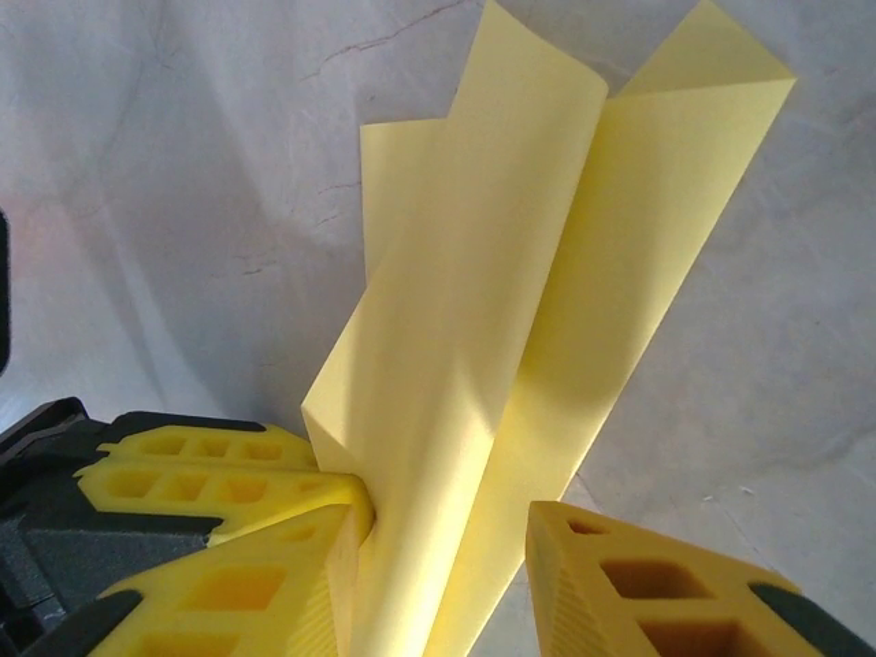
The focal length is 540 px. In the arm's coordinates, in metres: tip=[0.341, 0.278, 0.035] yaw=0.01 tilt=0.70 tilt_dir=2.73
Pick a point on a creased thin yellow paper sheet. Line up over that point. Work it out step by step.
Creased thin yellow paper sheet: at (682, 130)
Spot straight below the gripper: (503, 485)
Gap right in the image ~ 0.030 m
Gap up in the image ~ 0.065 m
Image right, in the arm's axes = (cos(yaw), sin(yaw)) = (cos(0.01), sin(0.01)) = (1.000, 0.010)
Image up, in the arm's axes = (-sin(yaw), cos(yaw)) = (-0.010, 1.000)
Move = gap right * image right + gap up * image up = 0.030 * (1.000, 0.010) + 0.065 * (-0.010, 1.000) = (0.029, 0.065) m
New position = tip + move = (0.341, 0.278) + (0.029, 0.065) = (0.370, 0.343) m
Length of the move = sqrt(0.029**2 + 0.065**2) = 0.071 m
Lined up to begin with (within 0.02 m)? 0.071 >= 0.02, so no
